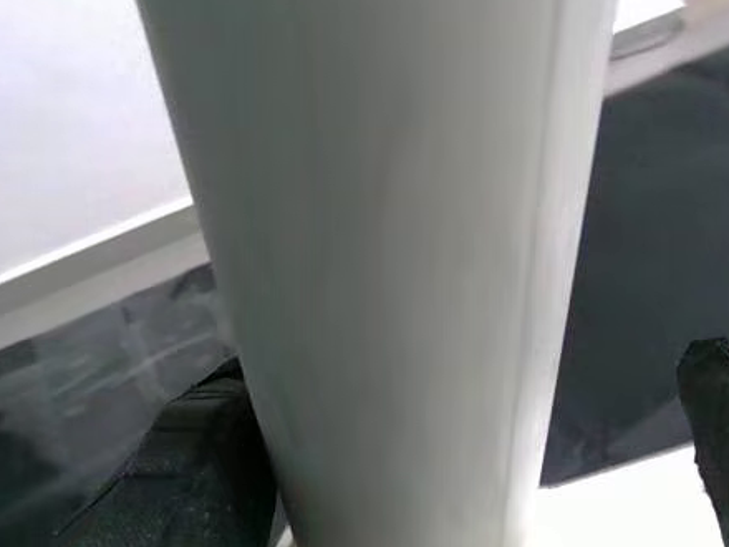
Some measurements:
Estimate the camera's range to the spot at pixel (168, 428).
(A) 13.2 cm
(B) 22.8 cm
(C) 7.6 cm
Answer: C
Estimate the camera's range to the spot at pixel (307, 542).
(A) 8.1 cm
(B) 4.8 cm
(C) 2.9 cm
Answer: A
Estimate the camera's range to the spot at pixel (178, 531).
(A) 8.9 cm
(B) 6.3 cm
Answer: B
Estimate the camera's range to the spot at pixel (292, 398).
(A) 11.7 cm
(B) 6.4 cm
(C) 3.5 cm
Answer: B
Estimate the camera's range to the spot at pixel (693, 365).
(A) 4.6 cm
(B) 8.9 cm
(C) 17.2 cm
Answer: B
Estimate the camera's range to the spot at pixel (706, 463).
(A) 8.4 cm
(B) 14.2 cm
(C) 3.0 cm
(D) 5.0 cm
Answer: A
